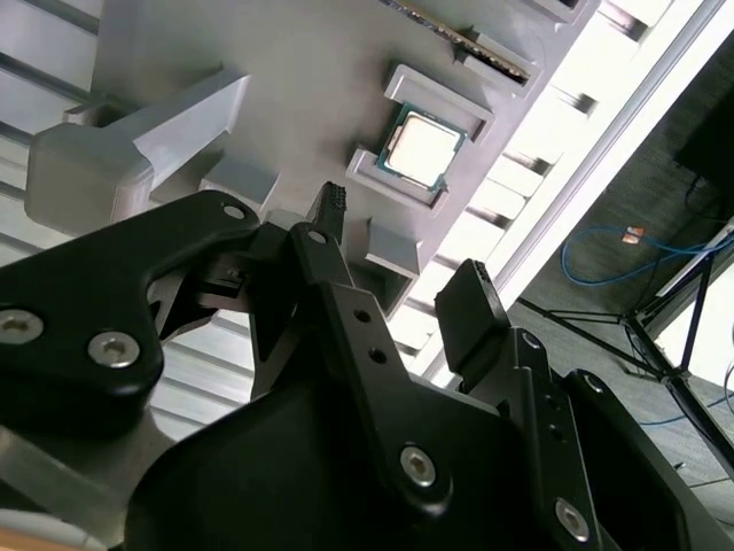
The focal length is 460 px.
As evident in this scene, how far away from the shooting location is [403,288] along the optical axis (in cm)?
26.0

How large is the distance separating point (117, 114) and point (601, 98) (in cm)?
26.3

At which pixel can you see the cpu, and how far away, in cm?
(422, 147), 24.2 cm

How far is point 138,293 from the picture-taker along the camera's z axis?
0.243ft

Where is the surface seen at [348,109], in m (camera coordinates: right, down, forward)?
(-0.010, -0.088, 0.245)

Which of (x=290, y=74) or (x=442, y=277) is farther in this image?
(x=442, y=277)

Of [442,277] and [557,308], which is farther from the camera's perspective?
[557,308]

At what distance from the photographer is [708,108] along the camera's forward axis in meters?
1.04

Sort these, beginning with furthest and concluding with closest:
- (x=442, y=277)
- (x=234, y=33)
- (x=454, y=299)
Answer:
1. (x=442, y=277)
2. (x=234, y=33)
3. (x=454, y=299)

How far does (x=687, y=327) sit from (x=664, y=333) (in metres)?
0.06

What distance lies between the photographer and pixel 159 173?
173 millimetres

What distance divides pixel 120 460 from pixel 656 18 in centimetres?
28.7

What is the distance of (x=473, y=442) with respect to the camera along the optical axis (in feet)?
0.26

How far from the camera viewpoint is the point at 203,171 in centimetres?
26.8

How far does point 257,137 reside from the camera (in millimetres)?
255

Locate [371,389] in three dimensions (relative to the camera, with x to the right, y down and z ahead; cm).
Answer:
(0.1, 1.9, 7.2)

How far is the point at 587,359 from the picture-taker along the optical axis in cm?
146.4

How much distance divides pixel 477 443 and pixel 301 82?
213 mm
